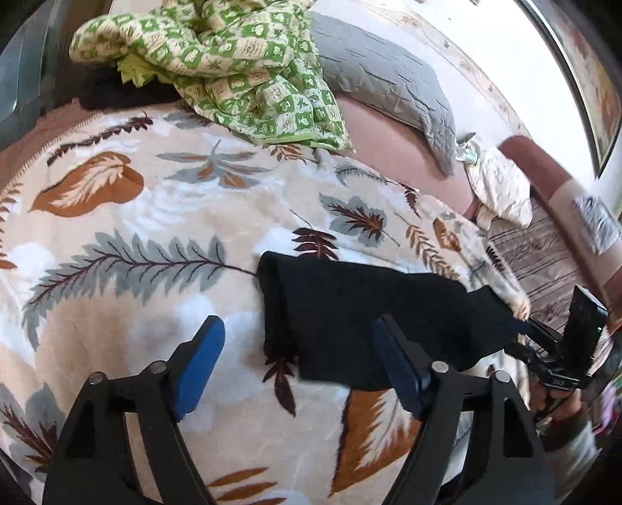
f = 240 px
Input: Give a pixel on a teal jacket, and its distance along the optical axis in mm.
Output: I don't see a teal jacket.
Input: What's the camera depth reading for the spot at pixel [257, 410] (mm)?
Output: Maybe 144mm.
Input: Find a bed and give the pixel.
Output: [393, 155]
Input: How far is the leaf-print blanket @ [128, 218] from the spot at pixel [228, 396] (mm)?
Output: About 187mm apart.
Input: How far away does the crumpled green checked quilt @ [249, 78] sit from the point where this was shot (mm)?
Output: About 345mm from the camera.
Input: Say the depth of the grey pillow. Use mm.
Output: Roughly 458mm from the viewpoint.
Input: How far is the spot at pixel [431, 197] located from the spot at pixel [410, 432] (mm)?
Output: Just about 694mm.
